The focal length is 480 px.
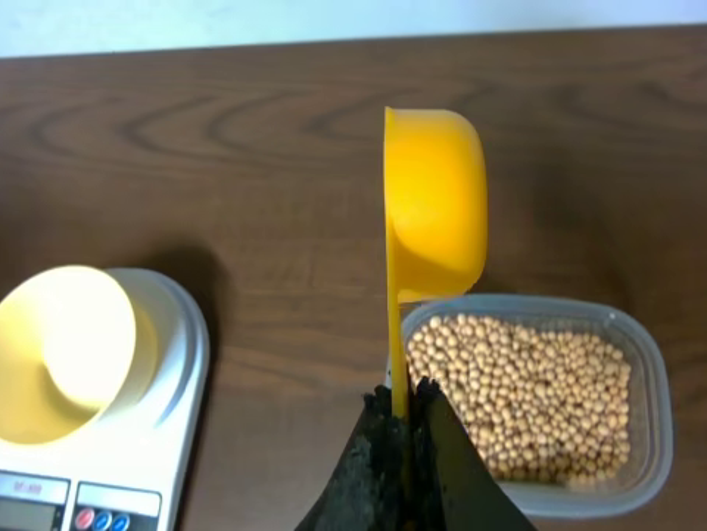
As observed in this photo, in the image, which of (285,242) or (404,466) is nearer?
(404,466)

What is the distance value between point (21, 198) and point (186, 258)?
20.3 centimetres

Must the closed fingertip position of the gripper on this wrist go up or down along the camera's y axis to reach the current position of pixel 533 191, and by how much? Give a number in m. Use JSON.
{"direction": "up", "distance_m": 0.097}

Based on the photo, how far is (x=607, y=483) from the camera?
0.854 ft

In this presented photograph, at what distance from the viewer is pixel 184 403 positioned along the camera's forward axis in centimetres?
36.3

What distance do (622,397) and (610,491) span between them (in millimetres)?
58

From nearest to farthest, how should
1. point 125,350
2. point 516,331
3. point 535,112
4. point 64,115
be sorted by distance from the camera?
point 516,331 → point 125,350 → point 535,112 → point 64,115

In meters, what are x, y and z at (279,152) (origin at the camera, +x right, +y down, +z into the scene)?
(-0.069, -0.106, 0.455)

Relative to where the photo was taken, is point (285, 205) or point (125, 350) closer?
point (125, 350)

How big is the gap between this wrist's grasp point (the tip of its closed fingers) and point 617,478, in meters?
0.234

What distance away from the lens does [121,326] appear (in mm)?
366

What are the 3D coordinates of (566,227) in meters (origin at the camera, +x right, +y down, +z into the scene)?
(0.172, -0.030, 0.373)

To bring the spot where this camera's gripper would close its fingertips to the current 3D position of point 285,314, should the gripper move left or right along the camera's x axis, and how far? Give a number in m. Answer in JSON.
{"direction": "left", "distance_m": 0.063}

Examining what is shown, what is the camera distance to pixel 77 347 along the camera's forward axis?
0.376 m

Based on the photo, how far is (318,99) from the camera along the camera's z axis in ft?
1.536

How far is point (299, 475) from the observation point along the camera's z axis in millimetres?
350

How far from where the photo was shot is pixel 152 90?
0.515m

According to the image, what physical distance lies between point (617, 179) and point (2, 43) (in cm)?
65.1

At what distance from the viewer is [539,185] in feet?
1.283

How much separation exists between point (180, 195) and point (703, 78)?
0.488 metres

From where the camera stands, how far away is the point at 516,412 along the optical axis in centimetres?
28.4

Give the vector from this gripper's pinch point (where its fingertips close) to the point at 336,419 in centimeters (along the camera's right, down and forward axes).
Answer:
(-2.0, 8.0, 26.4)

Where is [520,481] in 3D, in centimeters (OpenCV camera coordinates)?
(9.7, 12.5, 26.9)

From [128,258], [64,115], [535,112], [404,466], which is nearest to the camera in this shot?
[404,466]

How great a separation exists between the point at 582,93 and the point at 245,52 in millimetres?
340

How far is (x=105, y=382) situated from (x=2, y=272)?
199 mm

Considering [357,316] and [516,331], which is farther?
[357,316]
